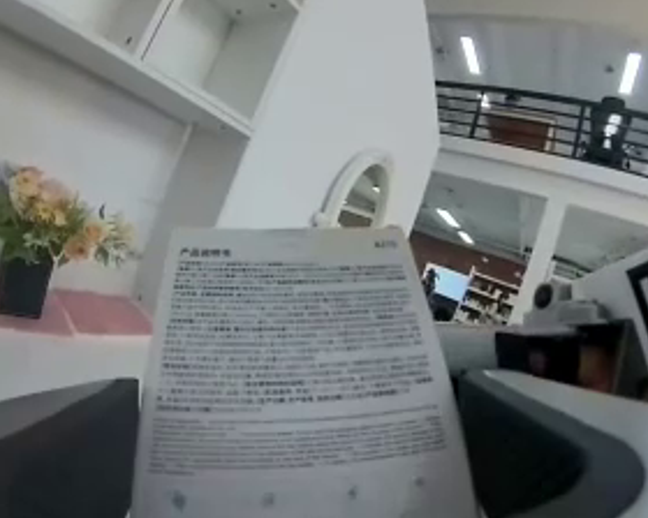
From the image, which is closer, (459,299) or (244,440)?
(244,440)

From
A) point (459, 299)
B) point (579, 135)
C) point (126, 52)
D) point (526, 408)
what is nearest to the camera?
point (526, 408)

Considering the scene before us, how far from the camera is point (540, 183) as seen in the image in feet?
11.590

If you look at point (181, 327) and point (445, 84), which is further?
point (445, 84)

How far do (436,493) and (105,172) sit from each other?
85.6cm

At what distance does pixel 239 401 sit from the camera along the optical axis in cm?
9.5

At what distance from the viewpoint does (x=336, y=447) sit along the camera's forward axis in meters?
0.089

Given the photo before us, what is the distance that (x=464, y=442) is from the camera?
0.305ft

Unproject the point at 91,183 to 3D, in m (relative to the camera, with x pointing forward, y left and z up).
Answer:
(0.685, 0.528, 0.162)

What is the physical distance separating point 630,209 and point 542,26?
2823 millimetres

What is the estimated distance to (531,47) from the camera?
15.139 ft

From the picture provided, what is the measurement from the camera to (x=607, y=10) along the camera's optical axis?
10.488 ft

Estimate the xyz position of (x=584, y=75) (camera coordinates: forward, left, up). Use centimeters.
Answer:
(466.3, -447.4, 299.0)

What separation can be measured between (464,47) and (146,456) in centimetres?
682.9

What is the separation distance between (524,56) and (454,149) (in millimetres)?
2830

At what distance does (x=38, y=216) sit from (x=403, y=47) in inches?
69.96

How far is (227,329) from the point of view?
4.03 inches

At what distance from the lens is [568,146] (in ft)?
12.328

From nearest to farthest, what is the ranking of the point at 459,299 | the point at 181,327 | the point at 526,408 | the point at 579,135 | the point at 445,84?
the point at 526,408
the point at 181,327
the point at 579,135
the point at 445,84
the point at 459,299

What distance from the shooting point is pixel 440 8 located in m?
4.249

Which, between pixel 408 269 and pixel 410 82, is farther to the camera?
pixel 410 82

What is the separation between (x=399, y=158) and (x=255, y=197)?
1097 millimetres

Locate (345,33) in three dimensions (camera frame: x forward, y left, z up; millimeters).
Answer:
(1197, -94, 881)
